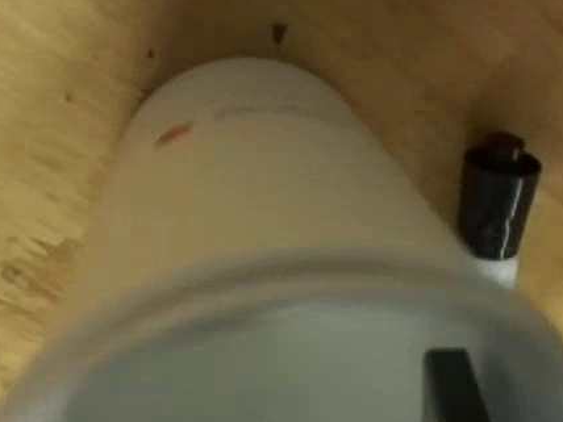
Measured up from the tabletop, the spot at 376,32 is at 0.0 cm.
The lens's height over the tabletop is 20.9 cm.
